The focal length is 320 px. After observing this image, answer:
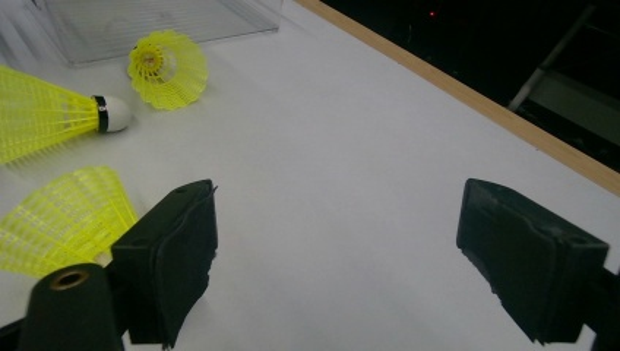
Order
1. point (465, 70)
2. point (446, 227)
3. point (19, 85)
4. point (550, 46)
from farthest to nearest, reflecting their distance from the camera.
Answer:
point (465, 70) → point (550, 46) → point (446, 227) → point (19, 85)

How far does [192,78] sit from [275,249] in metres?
0.180

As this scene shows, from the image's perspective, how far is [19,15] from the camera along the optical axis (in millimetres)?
337

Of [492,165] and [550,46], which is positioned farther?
[550,46]

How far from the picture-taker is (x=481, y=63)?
57.86 inches

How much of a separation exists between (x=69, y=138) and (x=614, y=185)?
1.782 feet

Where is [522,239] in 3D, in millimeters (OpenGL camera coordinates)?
(47, -14, -70)

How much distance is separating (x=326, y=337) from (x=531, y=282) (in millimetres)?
132

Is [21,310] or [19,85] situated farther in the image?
[19,85]

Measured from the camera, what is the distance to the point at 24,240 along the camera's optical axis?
13.3cm

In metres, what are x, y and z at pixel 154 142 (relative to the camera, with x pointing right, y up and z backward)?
(-0.122, 0.026, -0.250)

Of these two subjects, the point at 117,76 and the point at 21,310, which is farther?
the point at 117,76

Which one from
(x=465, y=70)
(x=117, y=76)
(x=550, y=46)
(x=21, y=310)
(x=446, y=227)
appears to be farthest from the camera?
(x=465, y=70)

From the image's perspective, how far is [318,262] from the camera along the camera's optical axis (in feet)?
0.676

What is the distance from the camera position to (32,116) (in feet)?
0.668

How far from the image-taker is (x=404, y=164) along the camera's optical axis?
11.48 inches

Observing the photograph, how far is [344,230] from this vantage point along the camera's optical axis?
8.96 inches

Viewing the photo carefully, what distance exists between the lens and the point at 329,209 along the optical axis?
0.782ft

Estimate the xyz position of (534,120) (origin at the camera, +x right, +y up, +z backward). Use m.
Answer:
(1.038, 0.253, -1.455)

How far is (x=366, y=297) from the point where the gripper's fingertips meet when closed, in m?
0.111

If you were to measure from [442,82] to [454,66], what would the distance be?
49.88 inches

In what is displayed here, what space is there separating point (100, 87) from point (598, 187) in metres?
0.501

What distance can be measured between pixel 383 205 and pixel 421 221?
0.104ft

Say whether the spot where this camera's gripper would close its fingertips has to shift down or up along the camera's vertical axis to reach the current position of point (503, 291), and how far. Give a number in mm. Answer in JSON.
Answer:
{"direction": "down", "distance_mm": 22}

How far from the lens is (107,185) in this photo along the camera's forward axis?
159mm

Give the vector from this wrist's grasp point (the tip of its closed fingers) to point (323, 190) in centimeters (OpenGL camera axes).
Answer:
(0.3, -0.6, -13.8)

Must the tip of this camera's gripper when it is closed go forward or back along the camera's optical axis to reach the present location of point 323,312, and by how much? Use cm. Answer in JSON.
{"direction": "forward", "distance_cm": 7.2}
